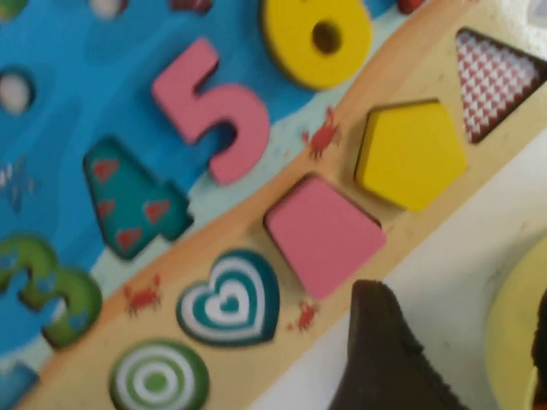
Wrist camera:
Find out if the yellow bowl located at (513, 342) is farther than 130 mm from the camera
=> Yes.
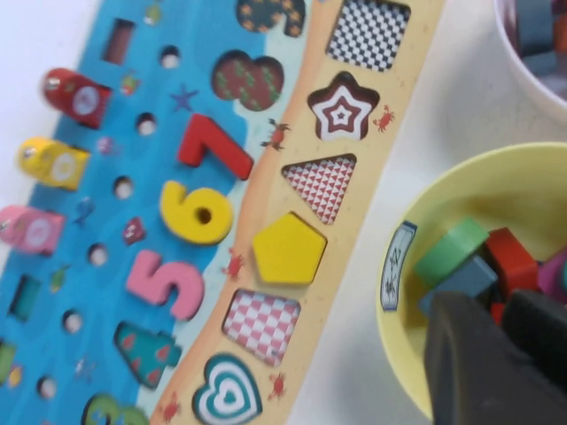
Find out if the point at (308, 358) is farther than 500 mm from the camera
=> No.
